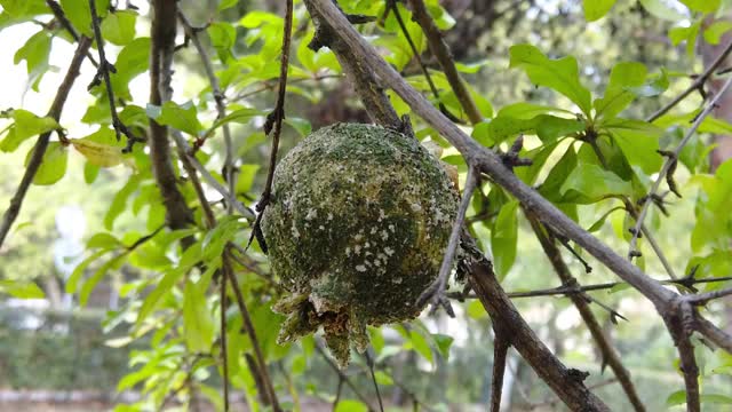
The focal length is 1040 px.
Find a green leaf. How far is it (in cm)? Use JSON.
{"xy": [526, 127], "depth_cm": 45.8}
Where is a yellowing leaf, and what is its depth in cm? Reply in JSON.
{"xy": [100, 152], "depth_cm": 55.8}
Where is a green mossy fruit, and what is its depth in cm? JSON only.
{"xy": [356, 231], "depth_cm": 36.1}
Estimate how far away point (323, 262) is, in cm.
36.7
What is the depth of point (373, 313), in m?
0.369
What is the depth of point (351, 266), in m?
0.362
